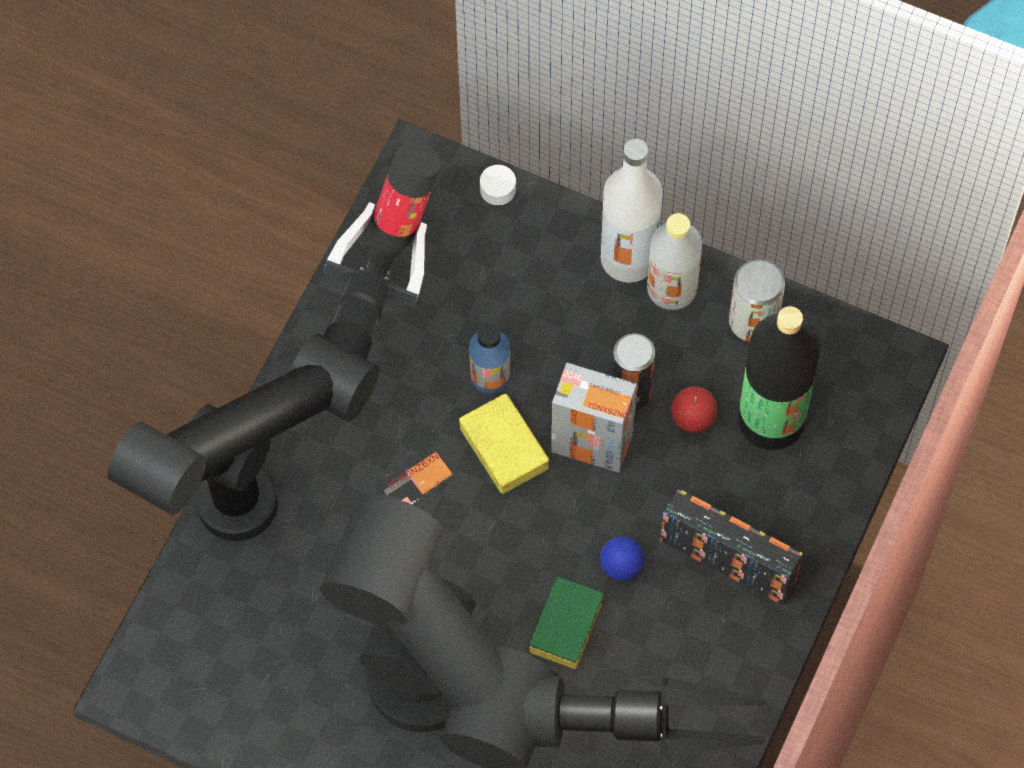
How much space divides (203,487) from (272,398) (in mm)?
295

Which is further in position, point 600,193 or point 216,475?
point 600,193

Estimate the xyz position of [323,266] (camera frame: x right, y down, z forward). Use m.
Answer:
(-0.254, -0.158, 3.974)

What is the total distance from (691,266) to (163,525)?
128.5 centimetres

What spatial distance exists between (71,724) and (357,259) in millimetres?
1078

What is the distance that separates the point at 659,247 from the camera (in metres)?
3.822

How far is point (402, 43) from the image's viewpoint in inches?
202.27

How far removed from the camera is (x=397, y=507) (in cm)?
335.0

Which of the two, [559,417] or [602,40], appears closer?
[559,417]

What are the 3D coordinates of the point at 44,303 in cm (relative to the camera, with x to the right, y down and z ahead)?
(-78.1, -13.5, 493.7)

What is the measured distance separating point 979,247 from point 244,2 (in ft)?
5.355

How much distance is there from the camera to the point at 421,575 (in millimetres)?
3360

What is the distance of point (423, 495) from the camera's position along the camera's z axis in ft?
12.586

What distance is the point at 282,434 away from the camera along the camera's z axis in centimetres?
387.4

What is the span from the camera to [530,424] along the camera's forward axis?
3.877 m

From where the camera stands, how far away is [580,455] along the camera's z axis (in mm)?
3838

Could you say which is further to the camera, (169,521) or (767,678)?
(169,521)
